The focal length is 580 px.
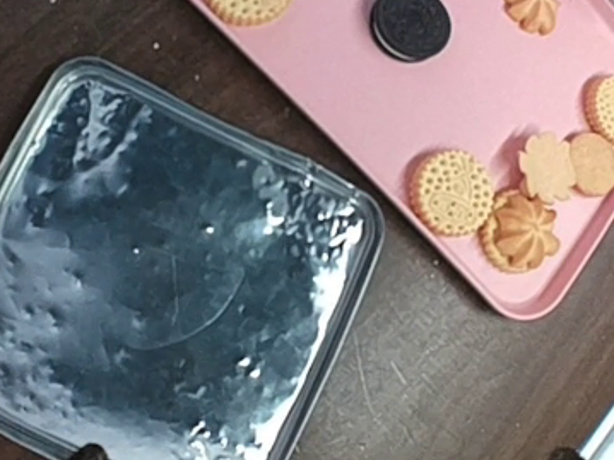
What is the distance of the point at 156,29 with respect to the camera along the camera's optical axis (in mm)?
280

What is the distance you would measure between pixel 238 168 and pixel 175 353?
9.6 cm

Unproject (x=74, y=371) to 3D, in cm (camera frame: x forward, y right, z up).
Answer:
(25.9, -11.2, -7.0)

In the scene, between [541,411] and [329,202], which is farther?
[541,411]

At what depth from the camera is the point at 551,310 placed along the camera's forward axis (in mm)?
311

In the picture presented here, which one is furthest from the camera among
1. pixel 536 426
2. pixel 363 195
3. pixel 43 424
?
pixel 536 426

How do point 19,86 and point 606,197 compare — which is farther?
point 606,197

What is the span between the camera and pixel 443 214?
29.8 centimetres

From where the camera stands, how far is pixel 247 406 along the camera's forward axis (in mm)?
279

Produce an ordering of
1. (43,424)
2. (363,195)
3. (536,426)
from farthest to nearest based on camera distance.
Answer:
1. (536,426)
2. (363,195)
3. (43,424)

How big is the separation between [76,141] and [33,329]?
3.70 inches

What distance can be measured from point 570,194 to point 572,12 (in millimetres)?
125

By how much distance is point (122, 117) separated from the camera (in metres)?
0.271

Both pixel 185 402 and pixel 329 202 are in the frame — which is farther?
pixel 329 202

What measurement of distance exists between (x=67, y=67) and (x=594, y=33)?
331 mm

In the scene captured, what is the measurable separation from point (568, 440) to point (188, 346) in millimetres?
242

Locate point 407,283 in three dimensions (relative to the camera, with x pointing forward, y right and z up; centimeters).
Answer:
(30.5, 5.4, -2.9)

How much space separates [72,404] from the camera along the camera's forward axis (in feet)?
0.845

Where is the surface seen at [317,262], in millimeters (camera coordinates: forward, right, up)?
(292, 5, -16)

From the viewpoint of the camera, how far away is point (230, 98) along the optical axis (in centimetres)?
28.8

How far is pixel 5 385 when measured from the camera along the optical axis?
24.9 cm

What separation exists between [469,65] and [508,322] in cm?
15.2

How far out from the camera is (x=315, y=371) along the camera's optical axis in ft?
0.949
